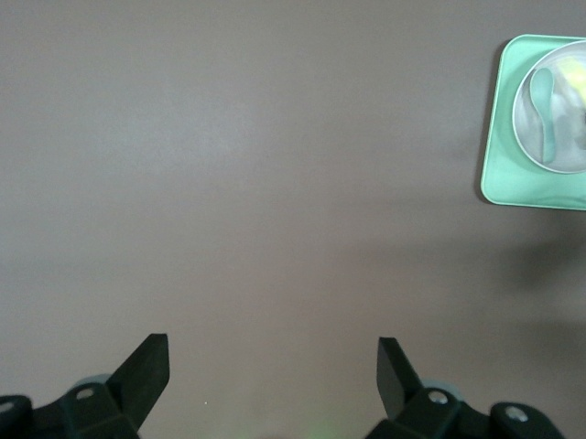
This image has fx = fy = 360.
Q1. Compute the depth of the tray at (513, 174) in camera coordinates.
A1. 59.2 centimeters.

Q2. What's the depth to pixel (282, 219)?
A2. 61.8 centimeters.

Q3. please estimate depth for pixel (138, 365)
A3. 12.4 centimeters.

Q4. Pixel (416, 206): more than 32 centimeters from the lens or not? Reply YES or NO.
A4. YES.

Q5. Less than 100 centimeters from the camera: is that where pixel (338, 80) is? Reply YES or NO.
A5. YES.

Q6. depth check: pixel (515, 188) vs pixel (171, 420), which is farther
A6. Pixel (171, 420).

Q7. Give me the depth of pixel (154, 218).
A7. 62.3 centimeters.

